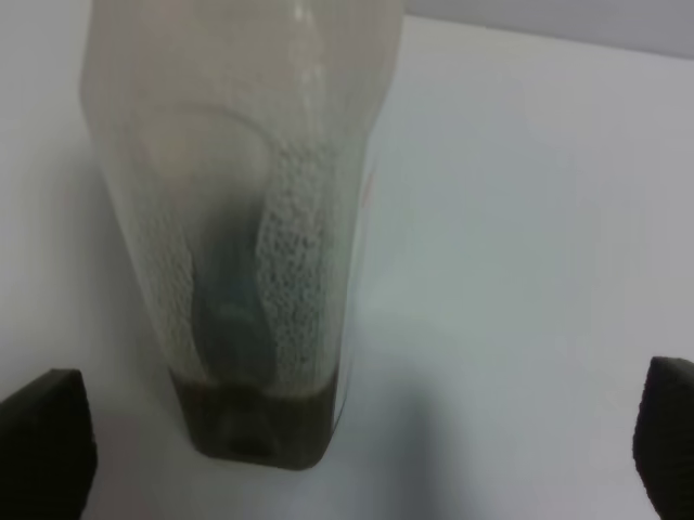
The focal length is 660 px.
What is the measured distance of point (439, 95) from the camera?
0.25 meters

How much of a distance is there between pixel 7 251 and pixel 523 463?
0.15 metres

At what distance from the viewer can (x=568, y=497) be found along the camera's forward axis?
0.15 m

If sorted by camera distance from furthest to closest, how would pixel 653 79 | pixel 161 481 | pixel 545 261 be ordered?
pixel 653 79 → pixel 545 261 → pixel 161 481

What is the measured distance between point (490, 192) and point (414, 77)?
0.219ft

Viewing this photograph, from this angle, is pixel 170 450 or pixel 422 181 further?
pixel 422 181

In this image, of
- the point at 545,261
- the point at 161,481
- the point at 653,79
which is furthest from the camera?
the point at 653,79

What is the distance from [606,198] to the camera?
226 millimetres

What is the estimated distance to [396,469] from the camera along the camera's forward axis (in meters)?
0.15

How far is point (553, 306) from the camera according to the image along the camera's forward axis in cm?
19.2

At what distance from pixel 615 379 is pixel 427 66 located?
0.482ft

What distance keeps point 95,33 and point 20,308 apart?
0.410ft

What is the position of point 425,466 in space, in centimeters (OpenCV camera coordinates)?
(1.8, 4.8, 15.6)

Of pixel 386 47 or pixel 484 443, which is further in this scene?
pixel 386 47

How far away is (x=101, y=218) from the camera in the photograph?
7.65 inches

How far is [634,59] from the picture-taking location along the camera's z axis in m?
0.29

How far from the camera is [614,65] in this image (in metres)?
0.28

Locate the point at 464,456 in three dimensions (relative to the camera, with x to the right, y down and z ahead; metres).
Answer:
(0.028, 0.047, 0.159)

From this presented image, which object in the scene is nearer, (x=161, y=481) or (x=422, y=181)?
(x=161, y=481)

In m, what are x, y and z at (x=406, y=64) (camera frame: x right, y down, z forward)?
(0.023, -0.079, 0.266)

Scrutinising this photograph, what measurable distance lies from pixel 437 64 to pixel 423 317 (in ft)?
0.42

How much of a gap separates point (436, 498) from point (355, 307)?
56 mm

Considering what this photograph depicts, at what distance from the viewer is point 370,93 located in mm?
249
